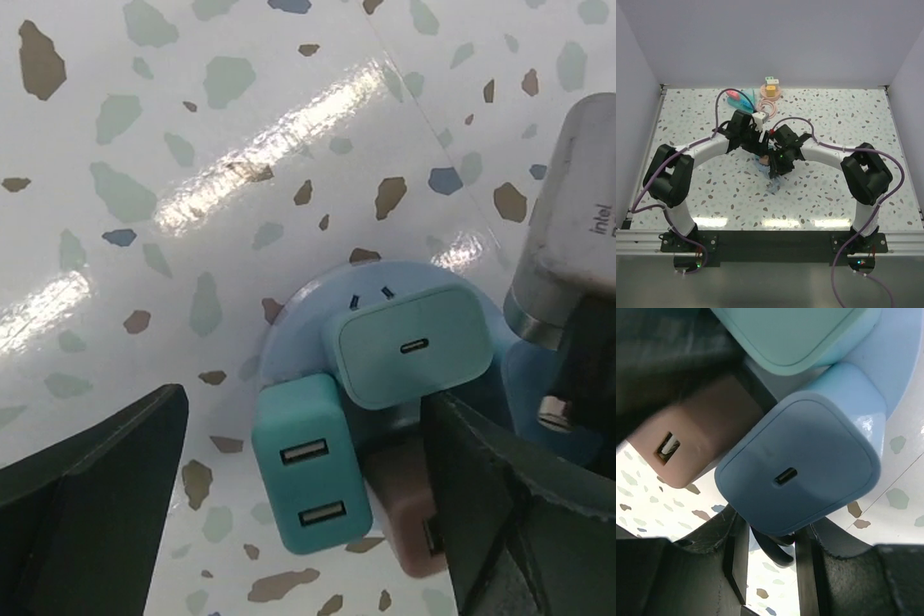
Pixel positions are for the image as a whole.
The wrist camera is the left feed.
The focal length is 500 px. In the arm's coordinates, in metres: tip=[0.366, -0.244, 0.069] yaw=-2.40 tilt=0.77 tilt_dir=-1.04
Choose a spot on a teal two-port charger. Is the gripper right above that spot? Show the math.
Teal two-port charger: at (311, 477)
Where the gripper would land: (301, 394)
Offset right in the picture ≈ -0.001 m
Offset up in the picture ≈ -0.017 m
Picture right, in the arm's axes = (cos(yaw), sin(yaw)) = (cos(-2.40), sin(-2.40)) = (-0.737, -0.675)
Picture up, in the arm's axes = (-sin(yaw), cos(yaw)) = (0.675, -0.737)
Move = offset right * picture right + offset up * picture up = -0.001 * (-0.737, -0.675) + (-0.017) * (0.675, -0.737) = (-0.011, 0.013) m
New position = tip + move = (0.366, -0.244) + (-0.011, 0.013) = (0.355, -0.231) m
Distance to move = sqrt((-0.011)^2 + 0.013^2) = 0.017 m
Lined up (within 0.02 m)? 0.017 < 0.02, so yes
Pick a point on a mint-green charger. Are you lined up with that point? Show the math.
Mint-green charger: at (411, 347)
Where the gripper would land: (301, 394)
Offset right in the picture ≈ 0.027 m
Offset up in the picture ≈ 0.016 m
Picture right, in the arm's axes = (cos(yaw), sin(yaw)) = (cos(-2.40), sin(-2.40)) = (-0.737, -0.675)
Picture up, in the arm's axes = (-sin(yaw), cos(yaw)) = (0.675, -0.737)
Move = offset right * picture right + offset up * picture up = 0.027 * (-0.737, -0.675) + 0.016 * (0.675, -0.737) = (-0.009, -0.030) m
New position = tip + move = (0.366, -0.244) + (-0.009, -0.030) = (0.357, -0.274) m
Distance to move = sqrt((-0.009)^2 + (-0.030)^2) = 0.031 m
Lined up (within 0.02 m)? 0.031 >= 0.02, so no
